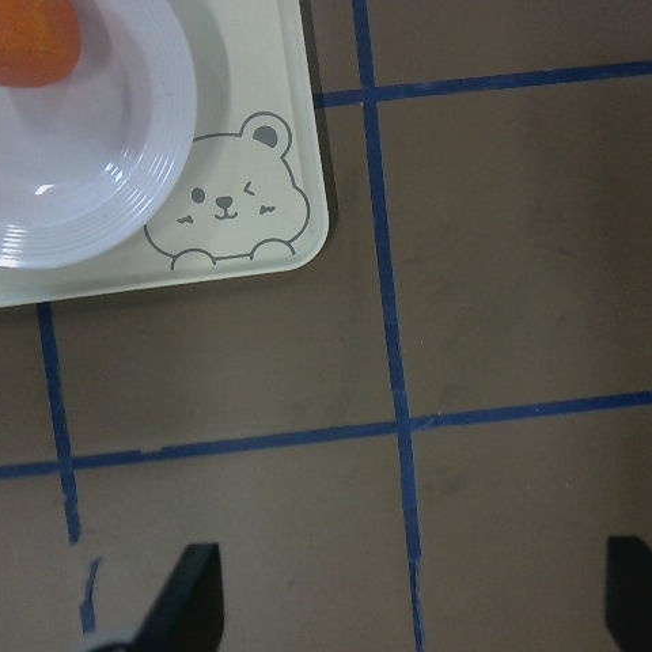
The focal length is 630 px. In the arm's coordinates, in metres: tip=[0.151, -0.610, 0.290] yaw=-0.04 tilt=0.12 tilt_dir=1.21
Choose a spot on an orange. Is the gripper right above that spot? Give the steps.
Orange: at (23, 44)
Spot straight below the gripper: (366, 404)
Error right in the image ≈ -0.199 m
Error up in the image ≈ 0.226 m
Image right, in the arm's axes = (cos(yaw), sin(yaw)) = (cos(-0.04), sin(-0.04)) = (0.999, -0.040)
Image up, in the arm's axes = (-sin(yaw), cos(yaw)) = (0.040, 0.999)
Move = error right · image right + error up · image up = -0.199 · (0.999, -0.040) + 0.226 · (0.040, 0.999) = (-0.190, 0.234) m
Goal = tip + move = (0.151, -0.610) + (-0.190, 0.234) = (-0.039, -0.376) m
Distance to move = √((-0.190)² + 0.234²) = 0.301 m
Lined up (within 0.02 m)? 0.301 ≥ 0.02, so no
